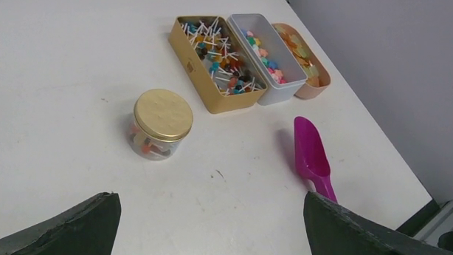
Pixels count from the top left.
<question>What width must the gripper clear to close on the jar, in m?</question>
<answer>0.075 m</answer>
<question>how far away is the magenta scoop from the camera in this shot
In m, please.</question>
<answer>0.584 m</answer>
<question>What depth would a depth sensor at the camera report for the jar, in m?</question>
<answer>0.439 m</answer>
